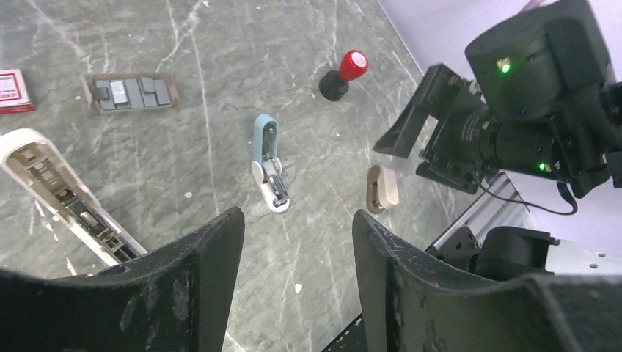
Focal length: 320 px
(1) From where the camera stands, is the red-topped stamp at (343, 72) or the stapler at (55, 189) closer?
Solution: the stapler
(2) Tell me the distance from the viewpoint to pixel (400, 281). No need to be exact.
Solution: approximately 73 mm
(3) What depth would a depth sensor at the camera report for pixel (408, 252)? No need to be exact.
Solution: approximately 93 mm
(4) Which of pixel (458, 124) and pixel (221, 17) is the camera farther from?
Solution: pixel (221, 17)
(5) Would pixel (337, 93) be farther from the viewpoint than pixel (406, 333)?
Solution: yes
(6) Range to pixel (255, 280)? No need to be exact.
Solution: approximately 343 mm
